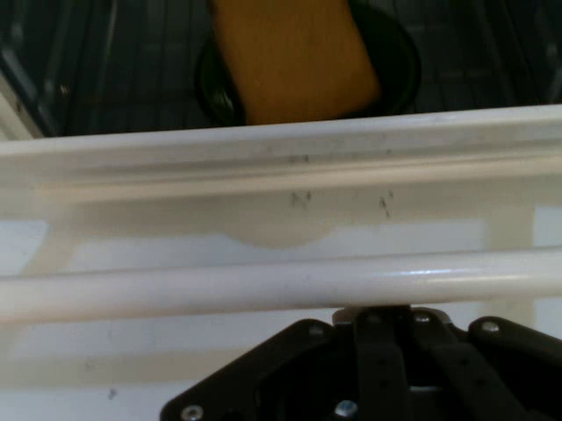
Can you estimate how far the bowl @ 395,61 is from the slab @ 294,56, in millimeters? Approx. 72 millimeters
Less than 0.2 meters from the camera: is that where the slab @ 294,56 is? No
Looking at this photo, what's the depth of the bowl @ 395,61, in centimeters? Approx. 38.1 centimeters
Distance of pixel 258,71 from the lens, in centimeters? Approx. 38.2 centimeters
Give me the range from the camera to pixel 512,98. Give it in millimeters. Approx. 450 millimeters
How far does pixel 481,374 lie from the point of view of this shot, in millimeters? Approx. 104 millimeters
